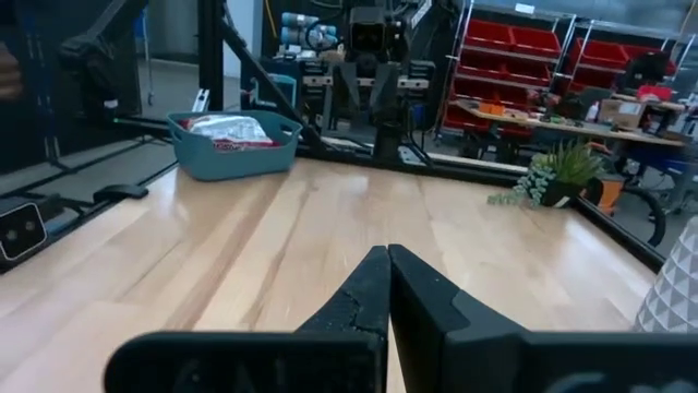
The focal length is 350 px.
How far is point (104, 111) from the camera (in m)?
0.71
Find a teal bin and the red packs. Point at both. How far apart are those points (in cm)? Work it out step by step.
Teal bin: at (235, 158), depth: about 54.9 cm
Red packs: at (230, 130), depth: about 56.2 cm
Gap in the image plane: about 4.8 cm
Depth gap = 56.2 - 54.9 = 1.3 cm
Total distance = sqrt(gap in the image plane^2 + depth gap^2) = sqrt(4.8^2 + 1.3^2) = 5.0 cm
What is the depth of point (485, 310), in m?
0.07
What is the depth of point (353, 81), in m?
0.45
